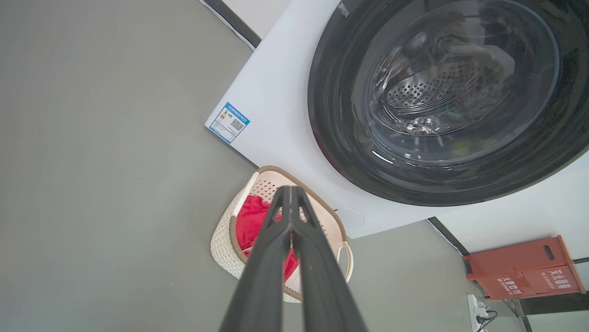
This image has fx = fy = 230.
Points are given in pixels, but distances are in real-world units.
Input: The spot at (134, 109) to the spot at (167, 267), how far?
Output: Approximately 39.0 centimeters
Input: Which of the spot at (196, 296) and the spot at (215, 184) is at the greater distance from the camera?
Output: The spot at (215, 184)
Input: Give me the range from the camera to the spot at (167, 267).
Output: Approximately 44.2 centimeters
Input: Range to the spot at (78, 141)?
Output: Approximately 44.8 centimeters
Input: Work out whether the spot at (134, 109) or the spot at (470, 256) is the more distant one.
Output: The spot at (470, 256)
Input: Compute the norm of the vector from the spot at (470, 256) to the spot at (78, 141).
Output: Approximately 202.6 centimeters
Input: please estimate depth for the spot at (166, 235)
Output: Approximately 47.0 centimeters
